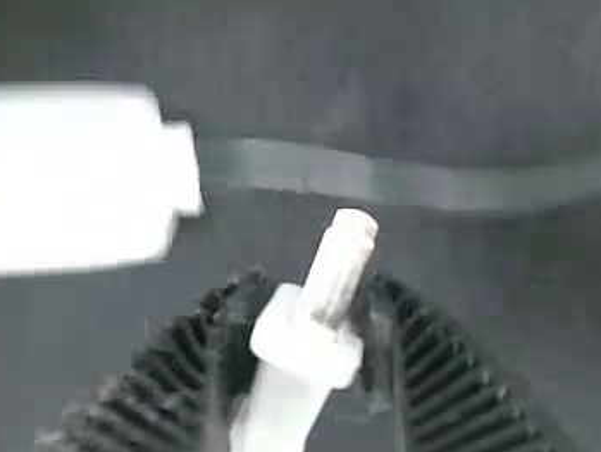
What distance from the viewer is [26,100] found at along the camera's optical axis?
0.182 metres

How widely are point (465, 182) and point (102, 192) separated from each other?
87 millimetres

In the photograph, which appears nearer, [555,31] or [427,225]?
[555,31]

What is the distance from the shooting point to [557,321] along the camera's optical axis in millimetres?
199

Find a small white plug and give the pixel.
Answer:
(303, 342)

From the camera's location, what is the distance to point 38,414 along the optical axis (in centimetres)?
22.8

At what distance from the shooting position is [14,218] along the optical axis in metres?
0.196

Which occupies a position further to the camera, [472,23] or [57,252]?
[57,252]

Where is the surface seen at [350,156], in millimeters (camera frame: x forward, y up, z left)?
(182, 16, -12)

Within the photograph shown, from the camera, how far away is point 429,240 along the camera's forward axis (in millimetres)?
191

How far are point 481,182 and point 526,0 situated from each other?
1.69 inches

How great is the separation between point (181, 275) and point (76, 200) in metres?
0.031

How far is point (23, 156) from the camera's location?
7.41 inches

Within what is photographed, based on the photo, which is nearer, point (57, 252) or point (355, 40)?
point (355, 40)

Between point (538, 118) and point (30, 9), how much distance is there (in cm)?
11.4

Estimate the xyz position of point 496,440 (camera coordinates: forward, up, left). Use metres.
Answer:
(0.093, -0.026, -0.023)

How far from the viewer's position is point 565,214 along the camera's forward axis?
0.605 ft

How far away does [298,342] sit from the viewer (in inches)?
4.52
